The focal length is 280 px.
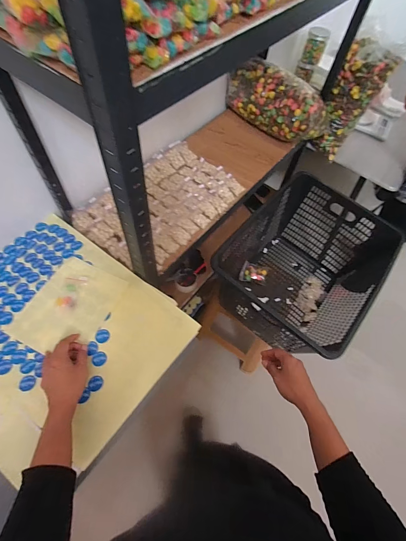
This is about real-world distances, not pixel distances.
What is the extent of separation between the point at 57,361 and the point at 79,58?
17.98 inches

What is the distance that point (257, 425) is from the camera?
1.29 m

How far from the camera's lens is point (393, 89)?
1274mm

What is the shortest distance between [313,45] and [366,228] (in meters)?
0.79

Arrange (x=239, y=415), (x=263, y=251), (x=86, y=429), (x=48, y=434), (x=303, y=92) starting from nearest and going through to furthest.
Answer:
(x=48, y=434), (x=86, y=429), (x=303, y=92), (x=263, y=251), (x=239, y=415)

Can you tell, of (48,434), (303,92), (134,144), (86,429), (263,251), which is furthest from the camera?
(263,251)

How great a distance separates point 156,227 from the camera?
0.74 metres

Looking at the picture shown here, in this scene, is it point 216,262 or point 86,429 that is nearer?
point 86,429

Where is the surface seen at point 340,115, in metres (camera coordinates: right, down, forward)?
(0.468, -0.525, 0.959)

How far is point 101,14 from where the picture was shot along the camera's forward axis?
9.48 inches

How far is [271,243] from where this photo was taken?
1194mm

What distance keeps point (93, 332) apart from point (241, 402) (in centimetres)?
100.7

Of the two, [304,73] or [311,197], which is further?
[304,73]

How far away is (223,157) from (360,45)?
51.4 cm

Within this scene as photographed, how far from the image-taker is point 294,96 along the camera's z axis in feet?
2.81

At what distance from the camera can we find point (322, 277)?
3.809ft

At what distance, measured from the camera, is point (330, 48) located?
114.0 cm

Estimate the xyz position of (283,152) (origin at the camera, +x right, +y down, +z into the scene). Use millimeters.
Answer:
(271, -400, 955)

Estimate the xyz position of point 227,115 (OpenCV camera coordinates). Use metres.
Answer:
(0.089, -0.563, 1.026)

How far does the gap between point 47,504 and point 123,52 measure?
56.5cm

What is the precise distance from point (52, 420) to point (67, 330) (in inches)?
7.10

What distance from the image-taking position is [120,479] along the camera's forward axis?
1.602 ft

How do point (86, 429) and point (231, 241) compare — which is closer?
point (86, 429)
